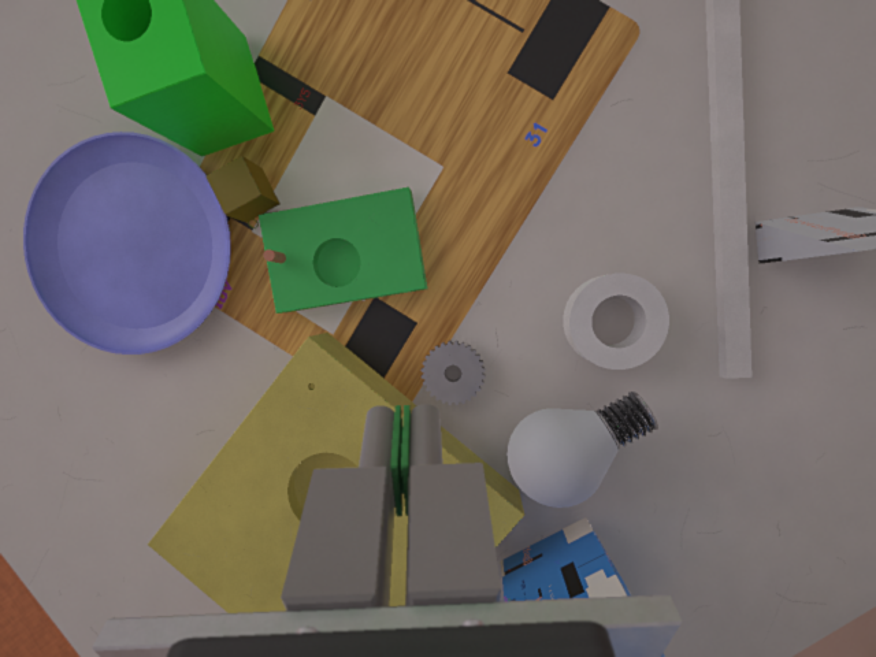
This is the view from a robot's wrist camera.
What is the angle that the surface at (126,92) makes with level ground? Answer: Approx. 1°.
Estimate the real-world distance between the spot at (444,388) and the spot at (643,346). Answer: Approx. 12.5 cm.
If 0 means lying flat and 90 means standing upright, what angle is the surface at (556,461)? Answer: Approx. 17°.
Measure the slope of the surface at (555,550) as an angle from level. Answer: Approx. 90°.
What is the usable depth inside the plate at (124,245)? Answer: Approx. 0.8 cm.
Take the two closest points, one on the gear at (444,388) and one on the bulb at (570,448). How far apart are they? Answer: Approx. 3.1 cm.
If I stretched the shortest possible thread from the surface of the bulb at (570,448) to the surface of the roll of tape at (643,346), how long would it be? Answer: Approx. 1.4 cm.
